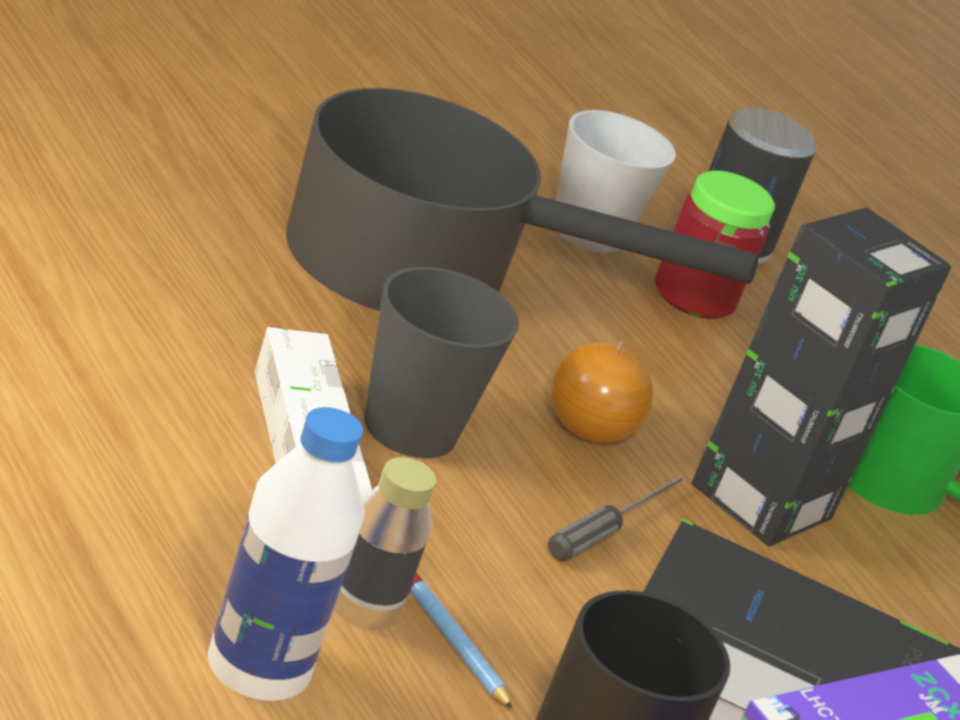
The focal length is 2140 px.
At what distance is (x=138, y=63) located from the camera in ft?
5.682

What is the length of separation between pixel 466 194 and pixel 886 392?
391 millimetres

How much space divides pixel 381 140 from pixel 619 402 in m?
0.326

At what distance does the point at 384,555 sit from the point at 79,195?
18.37 inches

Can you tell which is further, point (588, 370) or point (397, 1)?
point (397, 1)

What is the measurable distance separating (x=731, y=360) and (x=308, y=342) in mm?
371

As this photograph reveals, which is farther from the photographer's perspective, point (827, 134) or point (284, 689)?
point (827, 134)

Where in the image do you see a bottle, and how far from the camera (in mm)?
[291,562], 1106 mm

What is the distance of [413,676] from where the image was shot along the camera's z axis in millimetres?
1208

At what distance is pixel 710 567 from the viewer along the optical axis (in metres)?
1.332

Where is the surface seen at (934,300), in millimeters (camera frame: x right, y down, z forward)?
(291, -38, 1371)

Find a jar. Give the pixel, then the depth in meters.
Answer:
(722, 221), 1.603 meters

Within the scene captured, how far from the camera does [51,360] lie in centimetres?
135.8

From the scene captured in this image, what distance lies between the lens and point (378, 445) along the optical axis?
1.385m

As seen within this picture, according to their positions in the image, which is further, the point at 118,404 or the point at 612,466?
the point at 612,466

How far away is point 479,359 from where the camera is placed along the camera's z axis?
133.7 centimetres

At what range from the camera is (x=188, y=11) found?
183.9 centimetres

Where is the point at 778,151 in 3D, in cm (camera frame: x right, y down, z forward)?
(23.4, -16.4, 168.4)

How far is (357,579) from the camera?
1215mm
